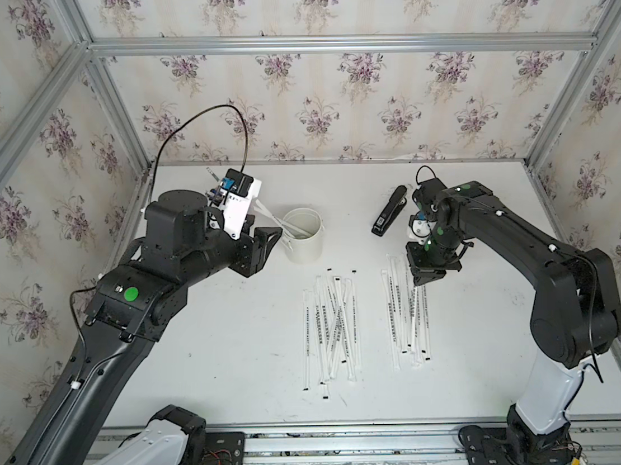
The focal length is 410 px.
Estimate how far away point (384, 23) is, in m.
0.971
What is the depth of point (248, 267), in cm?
57.9
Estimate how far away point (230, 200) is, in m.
0.560
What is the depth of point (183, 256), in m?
0.480
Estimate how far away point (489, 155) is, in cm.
128.1
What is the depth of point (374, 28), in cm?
97.6
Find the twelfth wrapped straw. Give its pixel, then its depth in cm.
(317, 278), 98.6 cm
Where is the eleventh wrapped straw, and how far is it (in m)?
(354, 290), 0.957 m
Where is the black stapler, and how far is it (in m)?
(394, 207), 1.085 m
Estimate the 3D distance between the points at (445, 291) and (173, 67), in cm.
86.4
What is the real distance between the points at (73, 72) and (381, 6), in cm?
69.3
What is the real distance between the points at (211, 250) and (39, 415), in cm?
23.8
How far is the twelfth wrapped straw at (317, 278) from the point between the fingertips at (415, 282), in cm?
23.9
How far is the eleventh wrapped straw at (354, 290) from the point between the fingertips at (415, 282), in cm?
15.2
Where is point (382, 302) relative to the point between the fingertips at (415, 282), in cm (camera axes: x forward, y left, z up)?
6.0, 6.3, -5.8
